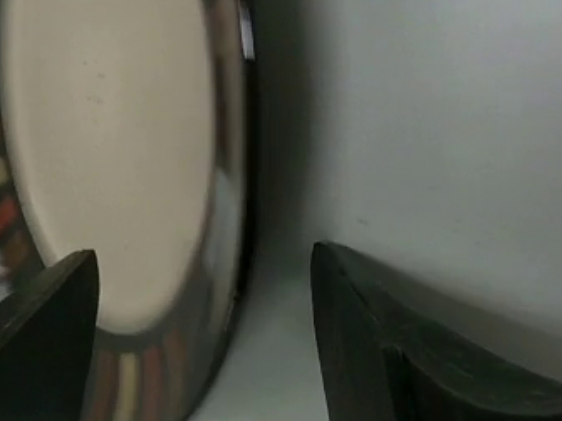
Q: How far must the end effector move forward until its tips are level with the dark-rimmed cream plate at (101, 89)? Answer in mm. Format: JSON
A: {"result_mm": 73}
Q: How far sideways must you move the gripper to be aligned with the dark-rimmed cream plate at (101, 89)? Answer in mm. Format: JSON Count right as positive.
A: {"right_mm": -34}
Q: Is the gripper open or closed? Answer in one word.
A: Open
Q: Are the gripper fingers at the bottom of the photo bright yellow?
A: No, the gripper fingers are black.
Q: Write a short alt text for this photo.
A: Blurry close-up of a plate near black gripper fingers
